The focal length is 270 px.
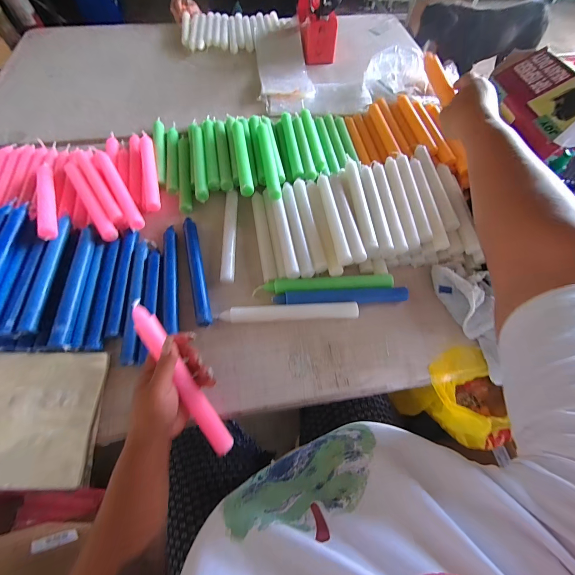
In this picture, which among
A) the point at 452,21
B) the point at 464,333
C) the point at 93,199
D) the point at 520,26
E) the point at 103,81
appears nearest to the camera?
the point at 464,333

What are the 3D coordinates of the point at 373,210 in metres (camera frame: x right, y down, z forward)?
(0.145, -0.129, 0.457)

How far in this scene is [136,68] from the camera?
2.519ft

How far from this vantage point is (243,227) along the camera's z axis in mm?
497

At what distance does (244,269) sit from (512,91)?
25.01 inches

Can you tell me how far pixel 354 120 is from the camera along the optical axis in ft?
2.106

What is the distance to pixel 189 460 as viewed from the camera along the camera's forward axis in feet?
1.592

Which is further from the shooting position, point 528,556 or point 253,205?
point 253,205

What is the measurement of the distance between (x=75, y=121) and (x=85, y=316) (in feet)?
1.752

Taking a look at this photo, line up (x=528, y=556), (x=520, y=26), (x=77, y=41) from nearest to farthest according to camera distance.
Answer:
(x=528, y=556)
(x=77, y=41)
(x=520, y=26)

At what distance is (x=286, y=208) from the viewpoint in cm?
47.9

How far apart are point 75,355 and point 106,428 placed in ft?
0.356

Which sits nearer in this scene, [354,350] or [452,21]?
[354,350]

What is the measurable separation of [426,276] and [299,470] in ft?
1.151

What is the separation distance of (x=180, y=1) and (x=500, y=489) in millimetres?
1358

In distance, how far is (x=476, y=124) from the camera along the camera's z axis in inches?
13.14

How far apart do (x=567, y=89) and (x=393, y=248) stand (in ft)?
1.434

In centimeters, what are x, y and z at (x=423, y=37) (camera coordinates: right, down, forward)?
(81.2, -149.0, 162.2)

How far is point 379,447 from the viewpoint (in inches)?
9.96

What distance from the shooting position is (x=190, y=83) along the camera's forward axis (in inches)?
29.97

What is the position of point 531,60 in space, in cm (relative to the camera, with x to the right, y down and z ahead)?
(47.3, -44.0, 52.7)

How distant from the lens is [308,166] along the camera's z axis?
524 millimetres
